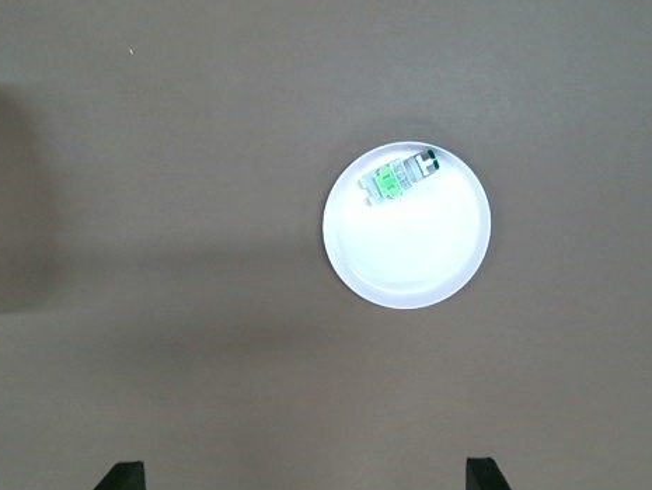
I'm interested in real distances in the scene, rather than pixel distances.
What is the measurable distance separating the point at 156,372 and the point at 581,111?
568mm

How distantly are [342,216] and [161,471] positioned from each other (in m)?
0.388

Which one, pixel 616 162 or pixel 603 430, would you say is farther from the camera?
pixel 603 430

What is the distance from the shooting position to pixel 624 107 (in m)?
0.582

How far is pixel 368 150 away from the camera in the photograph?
601 mm

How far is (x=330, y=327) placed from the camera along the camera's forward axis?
632 millimetres

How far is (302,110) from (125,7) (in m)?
0.213

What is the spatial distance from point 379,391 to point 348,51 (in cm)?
38.6

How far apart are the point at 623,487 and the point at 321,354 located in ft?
1.358

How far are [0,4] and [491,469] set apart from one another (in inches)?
26.58

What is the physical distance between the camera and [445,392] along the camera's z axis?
638 mm

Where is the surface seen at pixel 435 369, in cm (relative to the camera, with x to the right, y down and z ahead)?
(13.0, 14.8, 63.4)

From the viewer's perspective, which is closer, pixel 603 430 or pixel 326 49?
pixel 326 49

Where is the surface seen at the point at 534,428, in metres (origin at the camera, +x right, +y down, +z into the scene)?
(0.254, 0.223, 0.640)

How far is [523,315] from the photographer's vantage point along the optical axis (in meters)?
0.620

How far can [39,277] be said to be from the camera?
63.6 cm

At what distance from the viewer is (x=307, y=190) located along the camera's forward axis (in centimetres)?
61.0

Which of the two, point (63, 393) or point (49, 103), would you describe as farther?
point (63, 393)

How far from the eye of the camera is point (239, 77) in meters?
0.595

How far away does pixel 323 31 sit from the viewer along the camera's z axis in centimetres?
58.4

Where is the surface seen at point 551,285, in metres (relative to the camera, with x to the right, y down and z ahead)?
(0.260, 0.047, 0.614)
